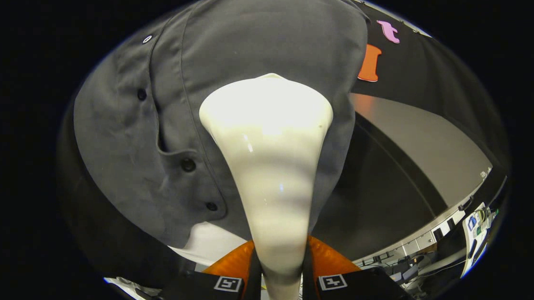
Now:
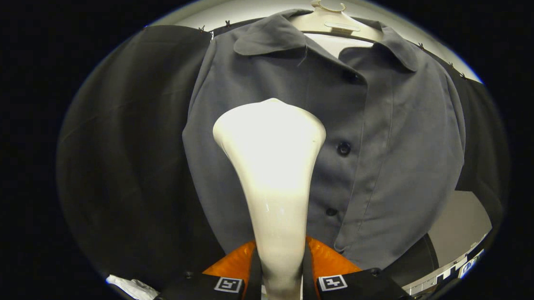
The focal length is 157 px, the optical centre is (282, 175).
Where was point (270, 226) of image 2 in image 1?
moved
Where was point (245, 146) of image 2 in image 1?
moved
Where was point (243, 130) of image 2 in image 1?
moved
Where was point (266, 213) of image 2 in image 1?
moved
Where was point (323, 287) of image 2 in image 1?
on the gripper
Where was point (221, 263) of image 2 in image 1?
on the gripper
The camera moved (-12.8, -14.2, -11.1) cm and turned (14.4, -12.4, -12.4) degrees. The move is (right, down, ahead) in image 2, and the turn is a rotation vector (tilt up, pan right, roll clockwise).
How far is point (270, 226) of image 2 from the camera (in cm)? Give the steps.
Same point in image 1: it moved, so can't triangulate
Depth ≈ 10.4 cm
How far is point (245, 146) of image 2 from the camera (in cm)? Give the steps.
Same point in image 1: it moved, so can't triangulate
Depth ≈ 10.6 cm
